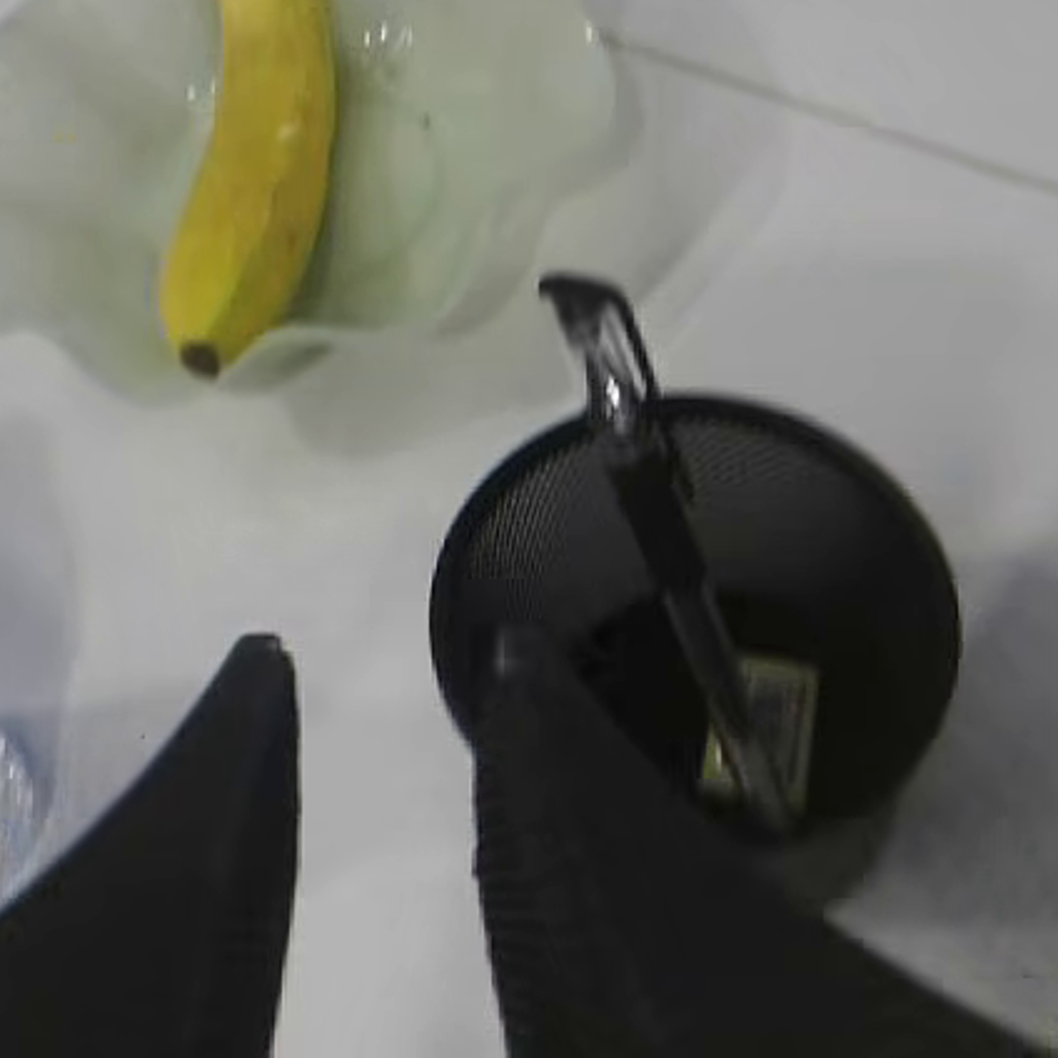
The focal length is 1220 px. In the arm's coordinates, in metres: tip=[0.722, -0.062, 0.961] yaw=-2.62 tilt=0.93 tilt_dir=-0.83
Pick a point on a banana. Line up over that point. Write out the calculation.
Banana: at (253, 210)
Going straight down, the gripper lands at: (598, 876)
Error right in the image ≈ -0.079 m
Error up in the image ≈ 0.182 m
Image right, in the arm's axes = (cos(yaw), sin(yaw)) = (cos(-2.62), sin(-2.62)) = (-0.867, -0.498)
Image up, in the arm's axes = (-sin(yaw), cos(yaw)) = (0.498, -0.867)
Move = error right * image right + error up * image up = -0.079 * (-0.867, -0.498) + 0.182 * (0.498, -0.867) = (0.159, -0.118) m
Goal = tip + move = (0.722, -0.062) + (0.159, -0.118) = (0.881, -0.180) m
Length of the move = sqrt(0.159^2 + (-0.118)^2) = 0.198 m
Lined up before moving (within 0.02 m)? 0.198 >= 0.02, so no
